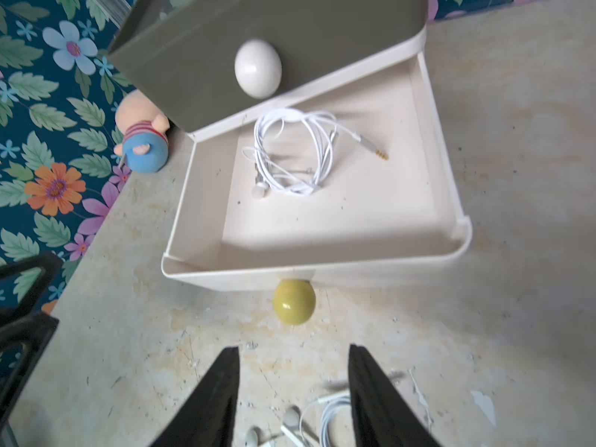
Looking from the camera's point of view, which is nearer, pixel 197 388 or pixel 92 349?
pixel 197 388

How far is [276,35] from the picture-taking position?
14.3cm

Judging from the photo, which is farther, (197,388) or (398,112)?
(398,112)

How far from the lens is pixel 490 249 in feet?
0.730

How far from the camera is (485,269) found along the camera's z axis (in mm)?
218

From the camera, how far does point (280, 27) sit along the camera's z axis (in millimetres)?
139

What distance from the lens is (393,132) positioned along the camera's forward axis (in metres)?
0.204

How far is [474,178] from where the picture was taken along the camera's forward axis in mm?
249

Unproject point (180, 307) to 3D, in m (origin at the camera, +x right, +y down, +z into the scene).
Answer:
(-0.159, 0.106, 0.332)

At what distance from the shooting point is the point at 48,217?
1.691ft

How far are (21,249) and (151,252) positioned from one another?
33.5 centimetres

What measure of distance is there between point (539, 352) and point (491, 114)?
21.0 cm

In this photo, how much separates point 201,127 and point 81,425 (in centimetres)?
40.2

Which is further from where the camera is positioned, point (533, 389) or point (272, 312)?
point (272, 312)

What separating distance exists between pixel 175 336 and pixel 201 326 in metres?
0.042

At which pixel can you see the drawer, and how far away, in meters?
(371,201), 0.189 meters

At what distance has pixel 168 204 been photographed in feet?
1.421

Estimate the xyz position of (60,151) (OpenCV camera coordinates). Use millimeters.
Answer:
(-516, -145, 514)
